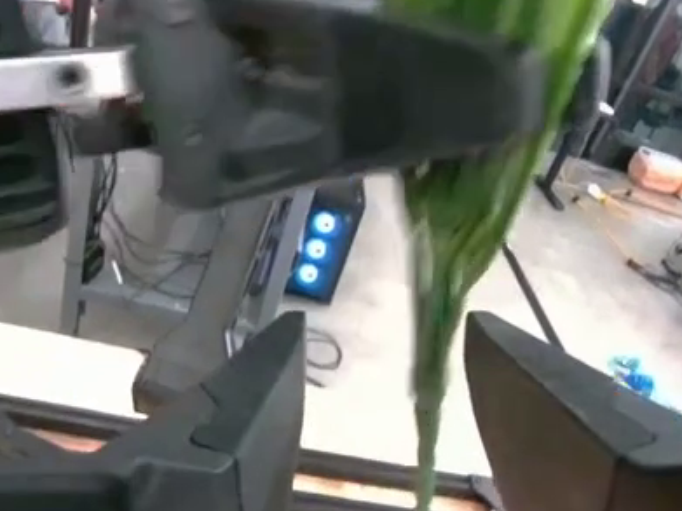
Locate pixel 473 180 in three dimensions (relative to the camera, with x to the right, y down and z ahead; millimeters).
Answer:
(20, -11, 86)

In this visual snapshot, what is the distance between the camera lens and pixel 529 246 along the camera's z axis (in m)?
3.523

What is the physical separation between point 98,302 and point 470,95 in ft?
5.716

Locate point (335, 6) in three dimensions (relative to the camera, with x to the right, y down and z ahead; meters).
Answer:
(-0.001, -0.038, 0.086)

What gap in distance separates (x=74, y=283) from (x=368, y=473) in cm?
128.9

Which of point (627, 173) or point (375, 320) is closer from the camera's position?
point (375, 320)

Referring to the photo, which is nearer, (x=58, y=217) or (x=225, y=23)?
(x=225, y=23)

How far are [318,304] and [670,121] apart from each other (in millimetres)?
4372

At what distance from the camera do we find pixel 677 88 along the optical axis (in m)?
4.894

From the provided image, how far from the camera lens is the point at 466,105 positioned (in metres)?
0.072

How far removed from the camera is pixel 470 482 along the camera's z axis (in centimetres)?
63.4

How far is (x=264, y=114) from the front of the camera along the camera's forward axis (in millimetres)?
111

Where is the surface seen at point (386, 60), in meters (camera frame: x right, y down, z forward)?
(0.006, -0.028, 0.080)

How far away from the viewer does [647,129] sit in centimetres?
512.2

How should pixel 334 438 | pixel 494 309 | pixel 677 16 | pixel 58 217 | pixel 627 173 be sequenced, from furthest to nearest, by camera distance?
1. pixel 627 173
2. pixel 677 16
3. pixel 494 309
4. pixel 334 438
5. pixel 58 217

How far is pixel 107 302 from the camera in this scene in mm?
1659

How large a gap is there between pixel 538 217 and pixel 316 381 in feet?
8.630

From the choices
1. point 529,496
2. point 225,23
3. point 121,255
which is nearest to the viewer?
point 529,496

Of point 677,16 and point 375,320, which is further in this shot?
point 677,16

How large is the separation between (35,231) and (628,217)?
16.516 feet

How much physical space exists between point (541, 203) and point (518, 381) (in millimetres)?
4486

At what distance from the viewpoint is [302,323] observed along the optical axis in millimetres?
99

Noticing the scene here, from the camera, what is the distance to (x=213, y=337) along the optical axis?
20.13 inches
